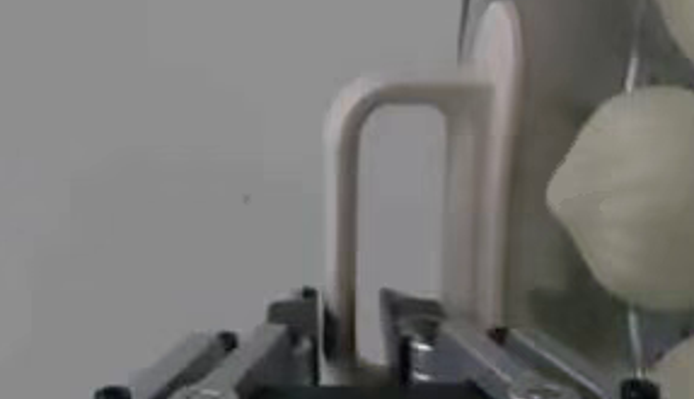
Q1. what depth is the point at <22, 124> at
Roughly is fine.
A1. 491 mm

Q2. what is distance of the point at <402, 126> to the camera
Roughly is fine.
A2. 512 mm

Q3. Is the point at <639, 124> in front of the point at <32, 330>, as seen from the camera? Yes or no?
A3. Yes

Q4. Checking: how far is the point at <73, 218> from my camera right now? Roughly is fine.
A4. 508 mm

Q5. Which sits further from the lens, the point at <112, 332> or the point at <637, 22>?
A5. The point at <112, 332>

